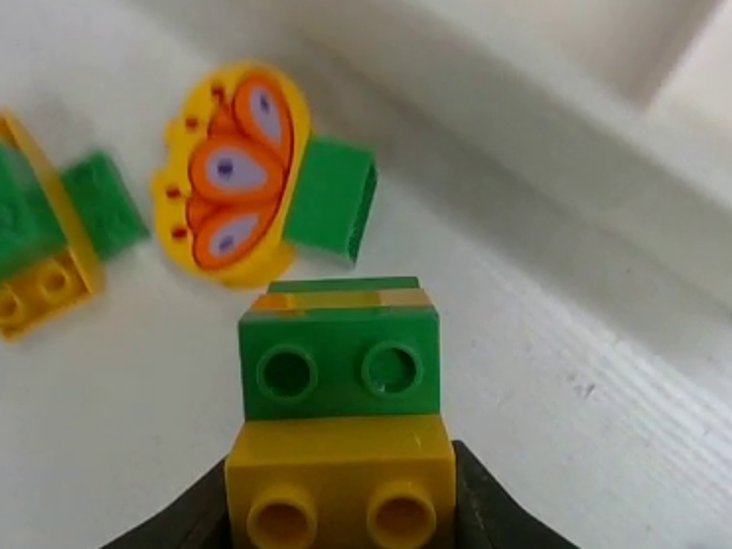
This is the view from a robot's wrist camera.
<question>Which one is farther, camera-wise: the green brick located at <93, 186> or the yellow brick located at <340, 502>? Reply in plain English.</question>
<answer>It would be the green brick.</answer>
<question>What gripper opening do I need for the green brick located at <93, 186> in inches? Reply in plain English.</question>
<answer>Maybe 0.7 inches.</answer>
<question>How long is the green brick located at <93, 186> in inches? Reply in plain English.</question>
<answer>Approximately 1.2 inches.</answer>
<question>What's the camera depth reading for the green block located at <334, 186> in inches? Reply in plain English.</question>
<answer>About 8.7 inches.</answer>
